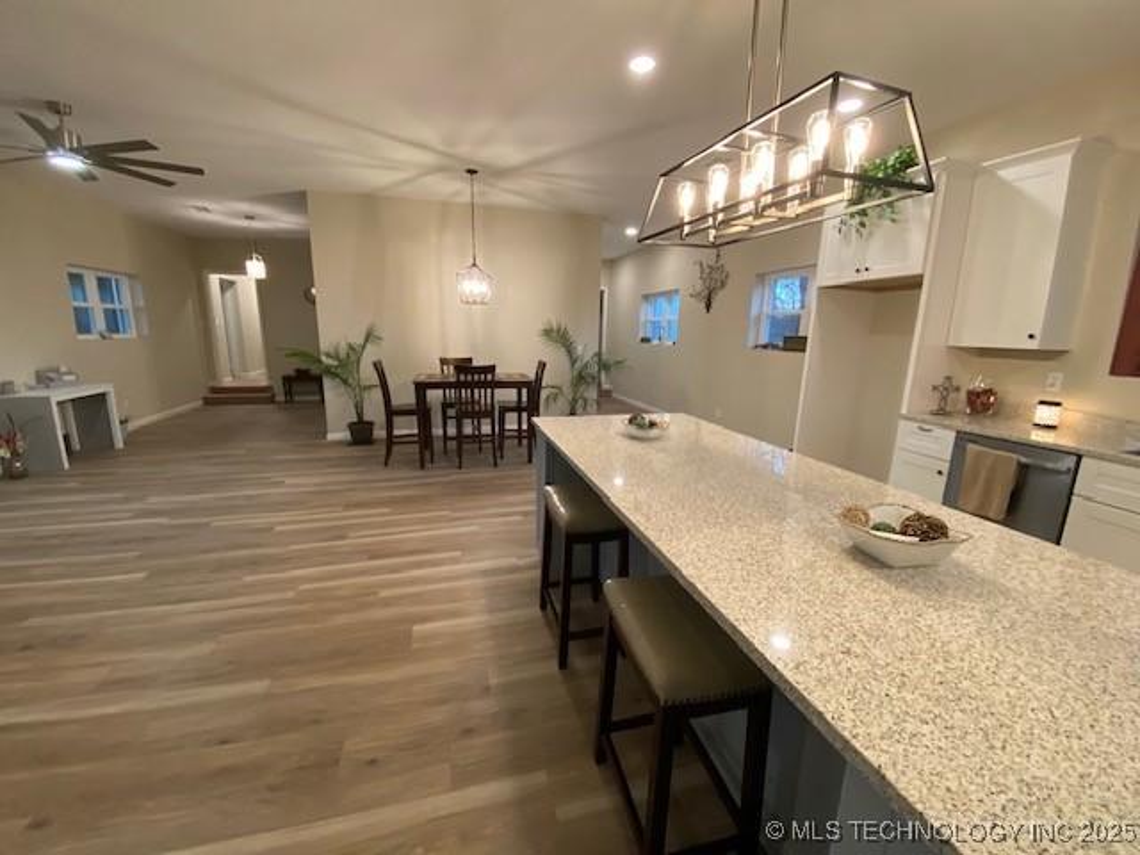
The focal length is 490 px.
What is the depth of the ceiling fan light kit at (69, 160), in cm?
305.1
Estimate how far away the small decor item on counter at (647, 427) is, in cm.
231.1
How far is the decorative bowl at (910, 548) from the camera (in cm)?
105.4
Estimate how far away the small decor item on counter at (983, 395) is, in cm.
296.7
